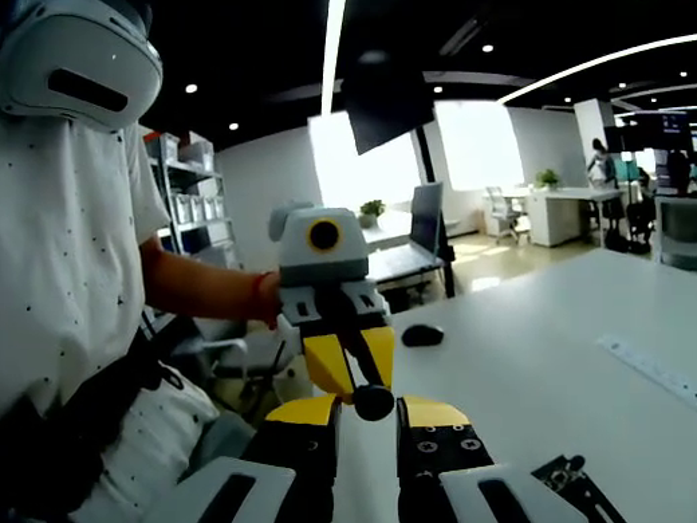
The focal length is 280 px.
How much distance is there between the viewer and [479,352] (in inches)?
20.71

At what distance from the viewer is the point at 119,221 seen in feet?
0.62

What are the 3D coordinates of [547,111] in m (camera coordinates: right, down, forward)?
(4.163, -3.197, 4.310)

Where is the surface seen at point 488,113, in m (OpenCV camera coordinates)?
(2.592, -2.796, 4.344)

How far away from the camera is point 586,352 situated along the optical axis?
392 mm

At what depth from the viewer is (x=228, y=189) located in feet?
13.39

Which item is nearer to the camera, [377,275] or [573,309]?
[573,309]

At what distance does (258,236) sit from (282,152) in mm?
1360

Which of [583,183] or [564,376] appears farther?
[583,183]

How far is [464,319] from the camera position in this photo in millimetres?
675

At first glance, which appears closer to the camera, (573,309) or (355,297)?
(355,297)

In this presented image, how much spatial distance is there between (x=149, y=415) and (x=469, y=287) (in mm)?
2961

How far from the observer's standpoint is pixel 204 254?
2.64 meters

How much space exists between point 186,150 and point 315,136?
224.6 cm

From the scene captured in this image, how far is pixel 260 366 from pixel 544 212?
3832 millimetres

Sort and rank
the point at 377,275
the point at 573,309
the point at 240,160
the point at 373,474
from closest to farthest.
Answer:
the point at 373,474
the point at 573,309
the point at 377,275
the point at 240,160

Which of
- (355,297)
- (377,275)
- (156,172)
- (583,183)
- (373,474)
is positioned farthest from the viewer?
(583,183)

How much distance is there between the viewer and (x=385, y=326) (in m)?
0.20

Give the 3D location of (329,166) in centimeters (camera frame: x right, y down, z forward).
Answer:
(-30.7, -145.5, 421.5)

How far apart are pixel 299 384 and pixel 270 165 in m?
3.41

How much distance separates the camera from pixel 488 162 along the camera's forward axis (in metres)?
4.50

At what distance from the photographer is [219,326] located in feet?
4.80

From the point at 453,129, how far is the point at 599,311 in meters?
4.77
